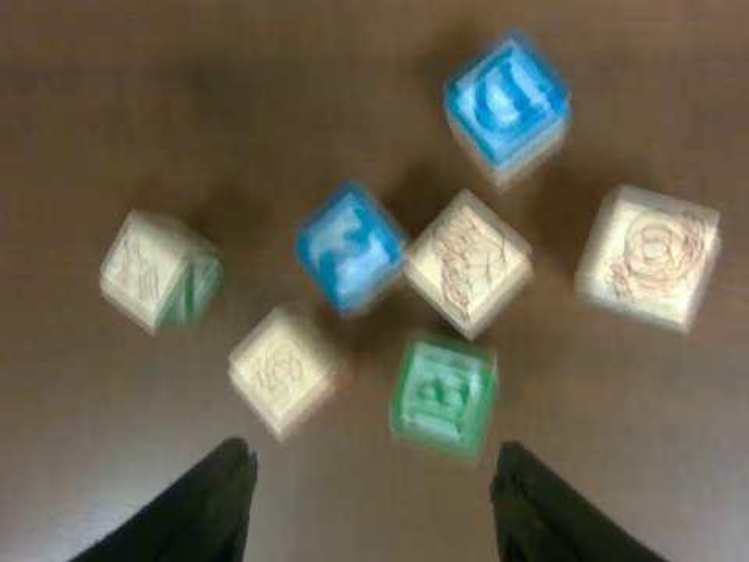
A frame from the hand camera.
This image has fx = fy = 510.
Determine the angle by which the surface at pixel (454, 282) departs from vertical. ~87 deg
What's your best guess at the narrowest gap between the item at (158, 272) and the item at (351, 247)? ~4.6 cm
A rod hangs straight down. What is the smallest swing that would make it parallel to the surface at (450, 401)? ~88 deg
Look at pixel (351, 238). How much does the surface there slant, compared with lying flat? ~0 deg
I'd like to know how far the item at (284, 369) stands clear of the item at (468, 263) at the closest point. ~4.0 cm
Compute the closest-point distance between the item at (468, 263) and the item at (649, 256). ~1.3 cm
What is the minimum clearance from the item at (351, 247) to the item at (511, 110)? ~3.5 cm
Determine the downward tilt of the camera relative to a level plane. ~76 deg
